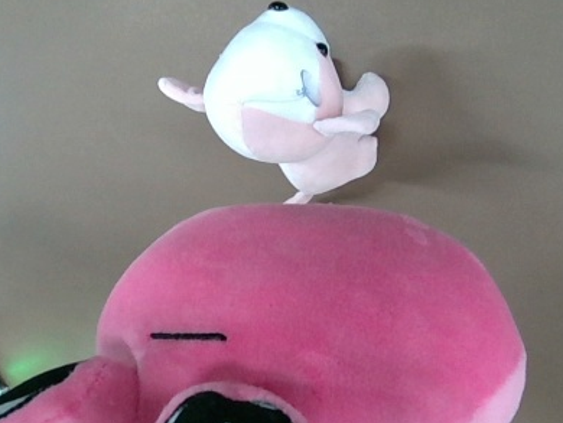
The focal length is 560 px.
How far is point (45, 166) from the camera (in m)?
0.758
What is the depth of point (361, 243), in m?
0.194
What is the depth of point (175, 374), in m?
0.184
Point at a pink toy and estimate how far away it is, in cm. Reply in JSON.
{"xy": [275, 100], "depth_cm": 38.1}
